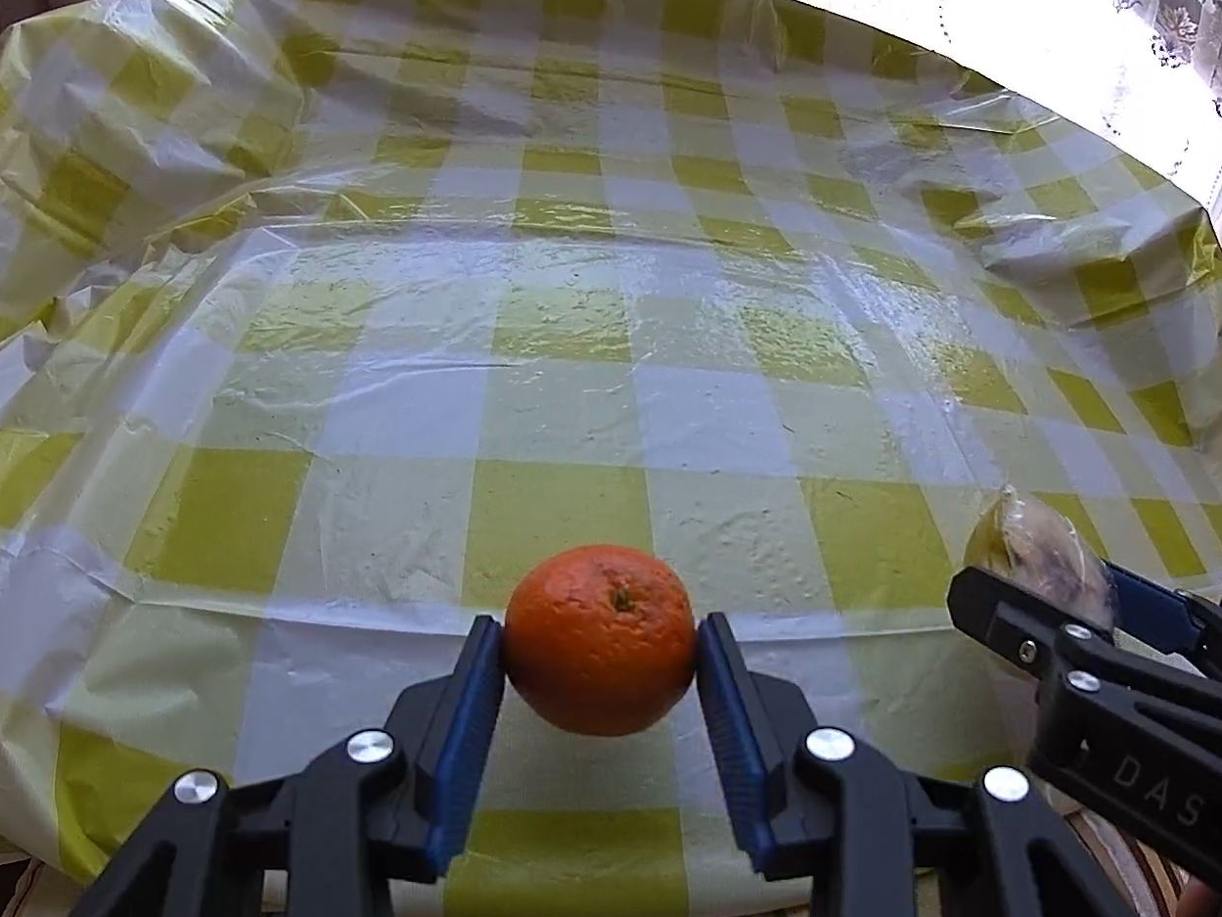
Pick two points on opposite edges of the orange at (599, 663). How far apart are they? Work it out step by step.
True size: about 3.9 cm
Edge pixels: (599, 544), (599, 736)
Size in pixels = 736 - 544 = 192 px
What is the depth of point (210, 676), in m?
0.134
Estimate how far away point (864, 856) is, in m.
0.054
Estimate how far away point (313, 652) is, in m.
0.146
